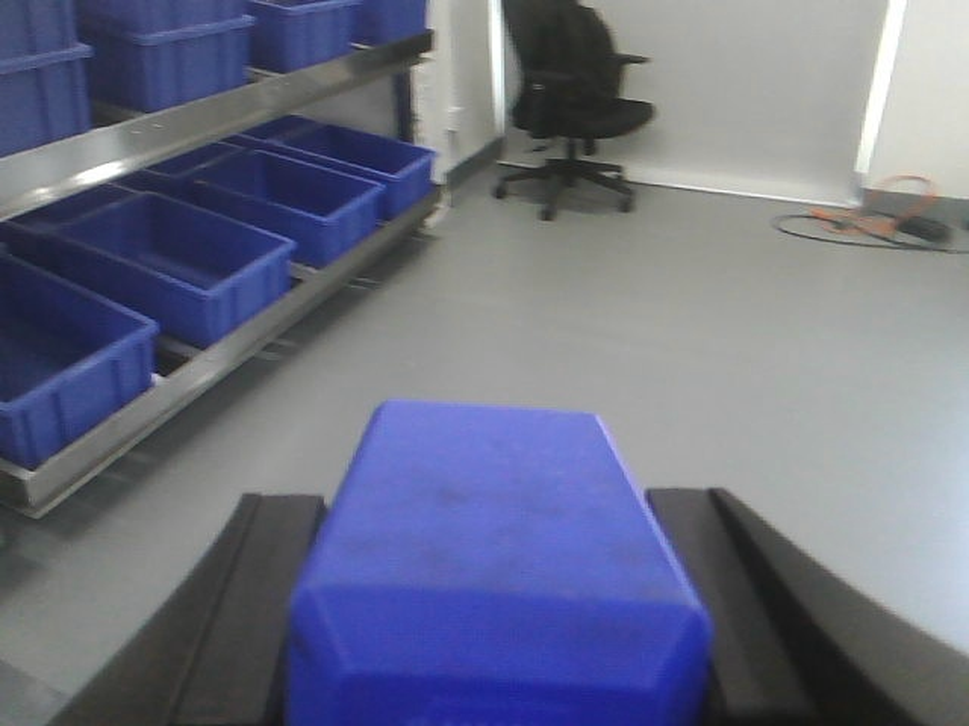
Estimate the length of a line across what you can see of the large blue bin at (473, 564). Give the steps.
Real size: about 4.1 cm
Endpoints: (306, 564), (677, 564)
Size in pixels = 677 - 306 = 371 px
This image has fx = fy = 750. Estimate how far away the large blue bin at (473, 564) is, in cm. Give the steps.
Depth = focal length * real size / size in pixels = 750 * 4.1 / 371 = 8.3 cm
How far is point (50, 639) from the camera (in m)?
1.306
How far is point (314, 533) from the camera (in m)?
0.102
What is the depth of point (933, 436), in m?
1.779
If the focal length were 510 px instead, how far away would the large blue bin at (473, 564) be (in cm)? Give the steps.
Depth = focal length * real size / size in pixels = 510 * 4.1 / 371 = 5.6 cm
